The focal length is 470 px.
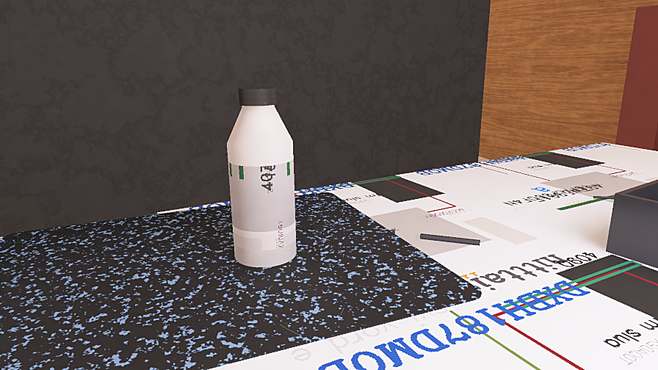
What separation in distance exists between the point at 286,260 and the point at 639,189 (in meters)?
0.315

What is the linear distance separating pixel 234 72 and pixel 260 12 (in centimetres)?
11.8

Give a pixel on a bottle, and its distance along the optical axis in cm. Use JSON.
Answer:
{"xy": [261, 182], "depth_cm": 37.0}

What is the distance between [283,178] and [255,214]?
3.6 cm

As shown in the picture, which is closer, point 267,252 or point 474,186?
point 267,252

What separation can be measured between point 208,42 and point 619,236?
69.3 cm

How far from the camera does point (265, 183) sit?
370 mm

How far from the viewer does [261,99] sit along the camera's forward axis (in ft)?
1.195

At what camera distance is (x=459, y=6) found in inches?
42.06

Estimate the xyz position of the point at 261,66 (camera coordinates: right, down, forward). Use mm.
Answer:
(-128, -223, 882)

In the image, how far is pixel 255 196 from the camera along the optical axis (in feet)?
1.222

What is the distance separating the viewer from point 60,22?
71.8 cm

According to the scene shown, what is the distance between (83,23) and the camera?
73.2cm

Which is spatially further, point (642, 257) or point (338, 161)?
point (338, 161)

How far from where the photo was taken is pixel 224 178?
0.900 m

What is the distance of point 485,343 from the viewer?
0.287 metres

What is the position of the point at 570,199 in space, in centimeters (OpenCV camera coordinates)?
(28.9, 1.7, 56.2)

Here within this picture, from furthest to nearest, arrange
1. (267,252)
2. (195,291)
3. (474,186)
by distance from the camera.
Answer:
1. (474,186)
2. (267,252)
3. (195,291)
